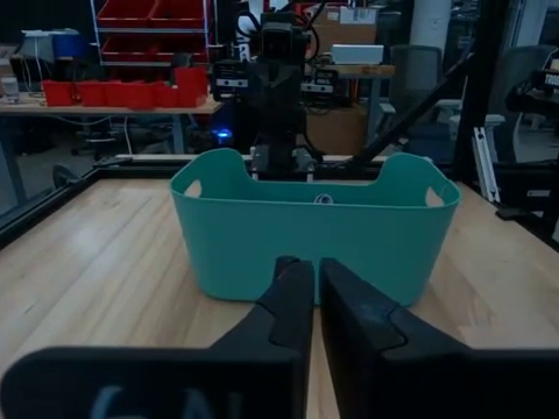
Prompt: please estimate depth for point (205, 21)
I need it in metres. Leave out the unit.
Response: 3.88

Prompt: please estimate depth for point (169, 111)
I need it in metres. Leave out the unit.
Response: 2.11

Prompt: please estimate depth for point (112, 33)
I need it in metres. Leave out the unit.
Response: 3.98

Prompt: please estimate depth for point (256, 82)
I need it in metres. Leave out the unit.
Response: 0.53

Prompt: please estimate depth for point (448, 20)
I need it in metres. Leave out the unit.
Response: 4.40

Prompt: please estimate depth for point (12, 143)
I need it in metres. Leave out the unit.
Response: 2.73

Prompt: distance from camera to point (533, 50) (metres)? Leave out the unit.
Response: 2.00

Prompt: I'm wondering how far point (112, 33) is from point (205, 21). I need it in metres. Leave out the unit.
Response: 1.00

